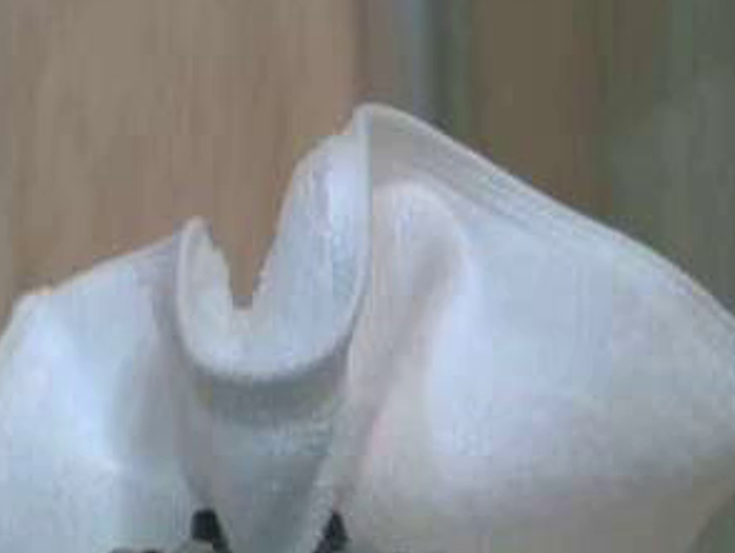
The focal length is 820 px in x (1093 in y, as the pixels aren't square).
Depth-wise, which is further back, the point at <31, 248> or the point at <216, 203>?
the point at <216, 203>
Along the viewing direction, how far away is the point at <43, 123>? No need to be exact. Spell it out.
twenty-eight centimetres
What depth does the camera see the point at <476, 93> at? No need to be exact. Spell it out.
forty-eight centimetres
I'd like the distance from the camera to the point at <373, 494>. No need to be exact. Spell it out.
twenty-two centimetres
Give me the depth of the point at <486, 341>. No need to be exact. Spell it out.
twenty-three centimetres
